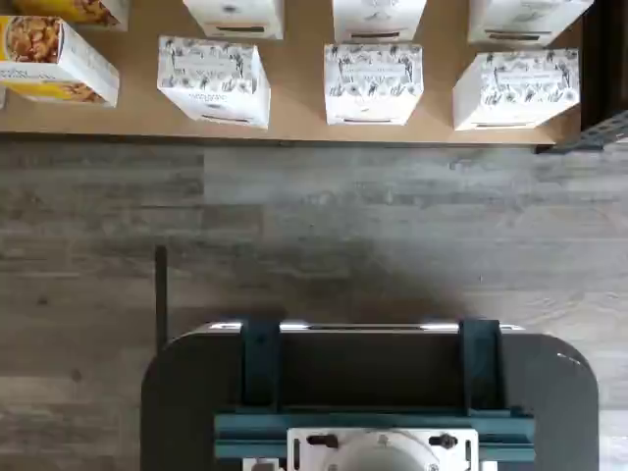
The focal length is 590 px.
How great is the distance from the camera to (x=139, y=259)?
100.2 cm

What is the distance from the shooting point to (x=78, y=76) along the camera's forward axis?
792 mm

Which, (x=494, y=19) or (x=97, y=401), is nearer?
(x=494, y=19)

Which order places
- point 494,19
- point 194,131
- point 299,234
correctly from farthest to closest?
point 299,234
point 194,131
point 494,19

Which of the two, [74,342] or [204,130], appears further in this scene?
[74,342]

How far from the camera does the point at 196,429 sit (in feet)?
2.135

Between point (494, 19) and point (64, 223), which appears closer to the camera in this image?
point (494, 19)

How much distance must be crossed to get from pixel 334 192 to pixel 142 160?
0.329 m

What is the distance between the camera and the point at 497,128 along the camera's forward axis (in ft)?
2.942

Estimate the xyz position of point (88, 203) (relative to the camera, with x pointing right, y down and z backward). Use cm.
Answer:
(-39.5, -7.2, -100.5)

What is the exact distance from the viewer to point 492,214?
0.989 metres

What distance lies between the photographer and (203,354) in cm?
65.2

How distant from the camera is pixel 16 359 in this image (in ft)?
3.303

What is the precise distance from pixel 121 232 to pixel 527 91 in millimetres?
672

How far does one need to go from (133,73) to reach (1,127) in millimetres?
226

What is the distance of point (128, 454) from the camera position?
1.001 meters

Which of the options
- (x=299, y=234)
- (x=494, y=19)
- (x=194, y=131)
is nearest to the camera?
(x=494, y=19)

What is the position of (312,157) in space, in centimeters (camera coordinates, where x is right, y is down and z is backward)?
(-1.7, -15.0, -99.7)

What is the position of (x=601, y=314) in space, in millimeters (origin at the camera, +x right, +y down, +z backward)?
(461, 112, -981)

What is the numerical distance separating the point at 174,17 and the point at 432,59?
40.8 centimetres

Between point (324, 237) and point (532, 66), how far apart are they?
0.420 metres

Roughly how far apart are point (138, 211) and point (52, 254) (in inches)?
6.40

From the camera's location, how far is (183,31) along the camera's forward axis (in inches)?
36.72
